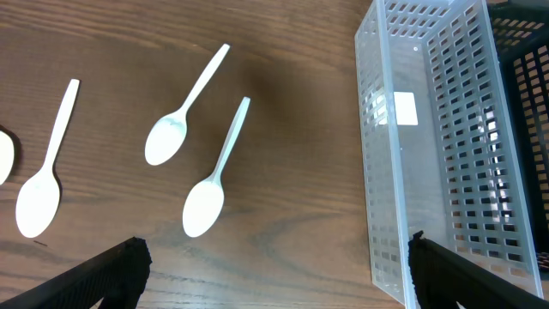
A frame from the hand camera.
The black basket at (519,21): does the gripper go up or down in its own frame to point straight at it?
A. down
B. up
B
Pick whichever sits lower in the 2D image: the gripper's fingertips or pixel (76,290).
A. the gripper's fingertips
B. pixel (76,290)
B
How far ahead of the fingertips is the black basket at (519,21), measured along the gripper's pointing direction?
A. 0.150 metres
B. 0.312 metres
B
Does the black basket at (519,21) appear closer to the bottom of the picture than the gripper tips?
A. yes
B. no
B
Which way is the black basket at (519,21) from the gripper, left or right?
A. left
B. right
B
